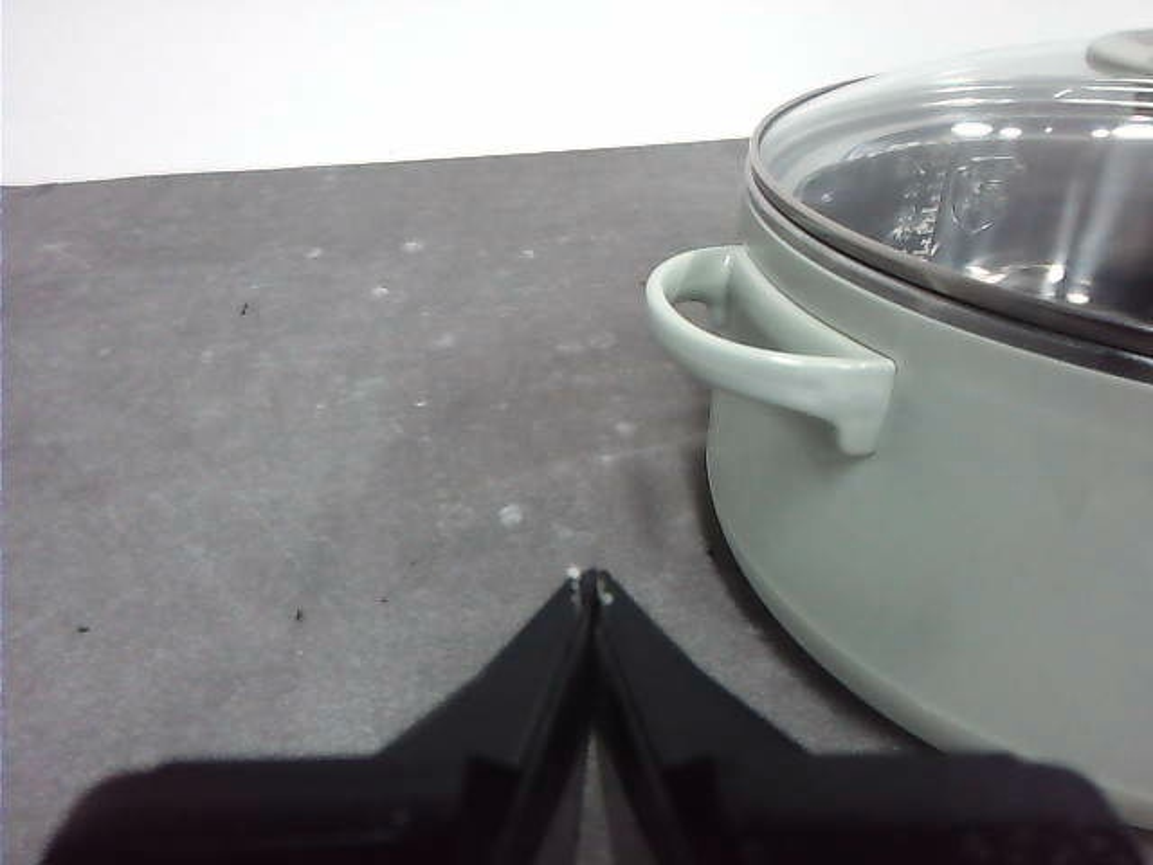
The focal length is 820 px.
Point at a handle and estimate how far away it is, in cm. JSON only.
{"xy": [838, 382], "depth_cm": 17.8}
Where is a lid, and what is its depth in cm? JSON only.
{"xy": [986, 179], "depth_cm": 31.6}
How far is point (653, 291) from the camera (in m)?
0.211
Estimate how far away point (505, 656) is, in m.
0.100
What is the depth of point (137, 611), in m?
0.284
